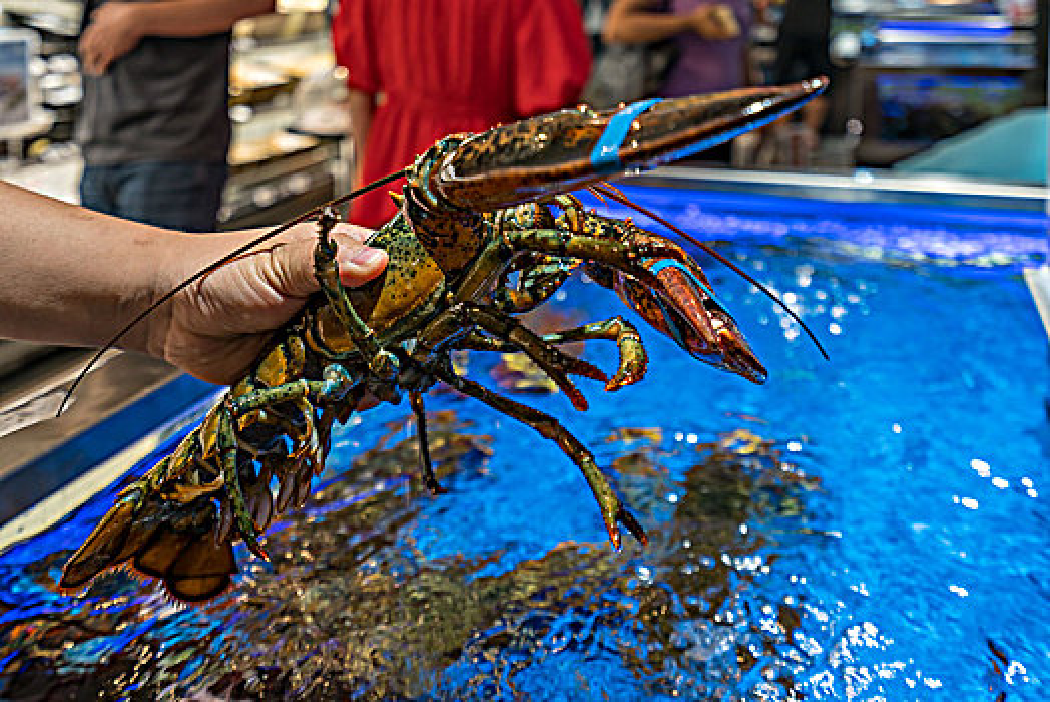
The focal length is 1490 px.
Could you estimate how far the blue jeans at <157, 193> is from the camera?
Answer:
approx. 12.1 ft
